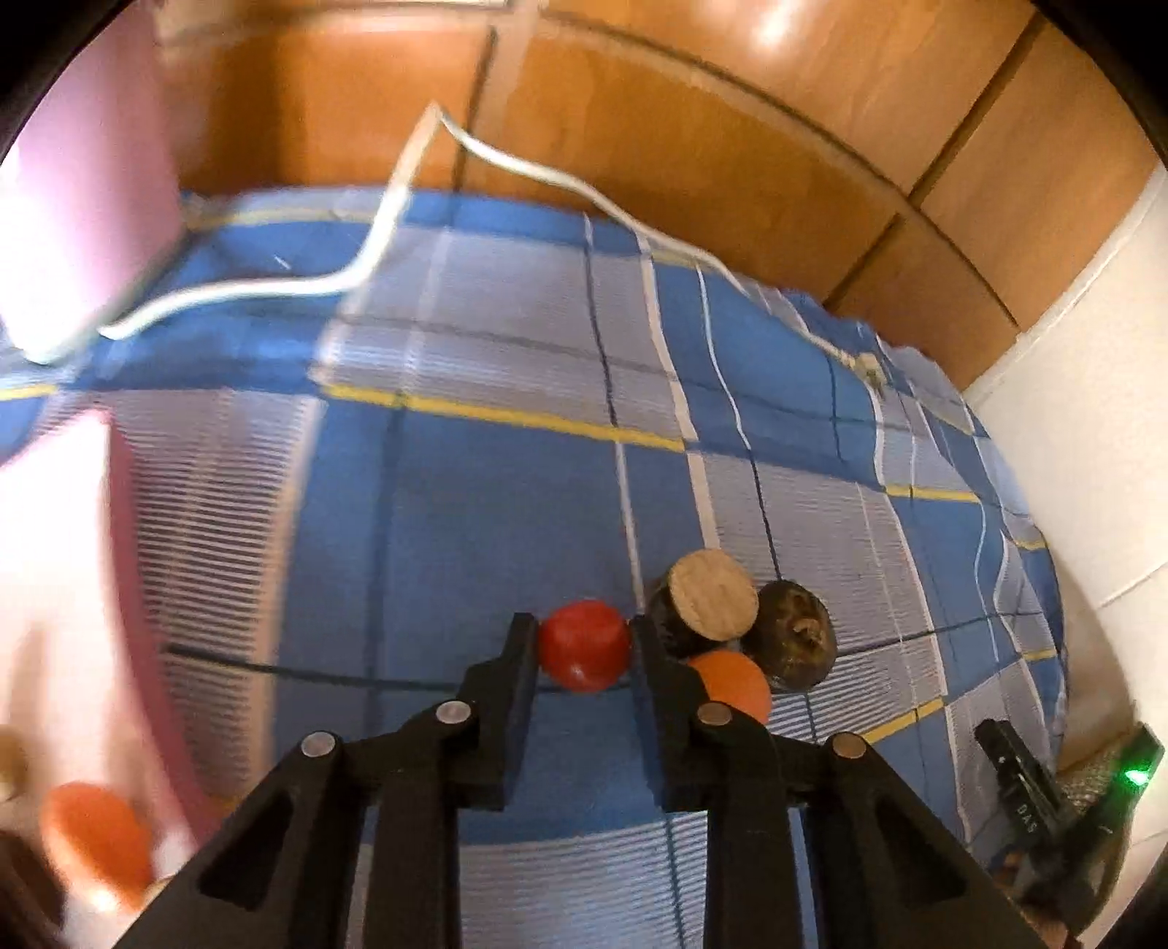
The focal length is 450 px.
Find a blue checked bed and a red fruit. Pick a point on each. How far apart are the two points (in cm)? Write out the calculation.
Blue checked bed: at (453, 526), depth: about 15.6 cm
Red fruit: at (585, 655), depth: about 11.1 cm
Difference across the image: about 5.6 cm
Depth difference = 15.6 - 11.1 = 4.5 cm
Total distance = sqrt(difference across the image^2 + depth difference^2) = sqrt(5.6^2 + 4.5^2) = 7.2 cm
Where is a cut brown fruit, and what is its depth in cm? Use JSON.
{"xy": [712, 597], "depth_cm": 15.1}
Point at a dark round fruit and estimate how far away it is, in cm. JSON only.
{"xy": [793, 644], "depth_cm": 15.5}
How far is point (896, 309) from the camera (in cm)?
40.2
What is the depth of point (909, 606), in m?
0.23
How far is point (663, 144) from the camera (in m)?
0.26
